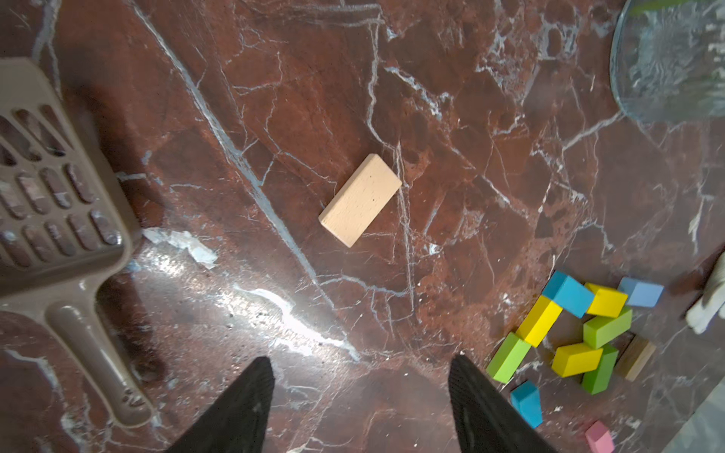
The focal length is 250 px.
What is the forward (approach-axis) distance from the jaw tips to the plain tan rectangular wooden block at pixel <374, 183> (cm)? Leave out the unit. 10.9
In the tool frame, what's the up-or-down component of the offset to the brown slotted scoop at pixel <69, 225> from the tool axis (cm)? 2.2 up
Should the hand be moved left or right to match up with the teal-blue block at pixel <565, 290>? right
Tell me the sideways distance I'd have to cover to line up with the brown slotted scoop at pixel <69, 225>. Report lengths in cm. 16.7 left
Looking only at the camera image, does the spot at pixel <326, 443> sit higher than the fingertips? no
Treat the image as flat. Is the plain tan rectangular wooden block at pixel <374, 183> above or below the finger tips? above
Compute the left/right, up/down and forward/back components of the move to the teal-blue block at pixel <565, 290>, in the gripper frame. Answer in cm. 21.7 right; 9.1 down; 14.9 forward
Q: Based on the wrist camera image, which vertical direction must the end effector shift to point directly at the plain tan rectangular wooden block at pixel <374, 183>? up
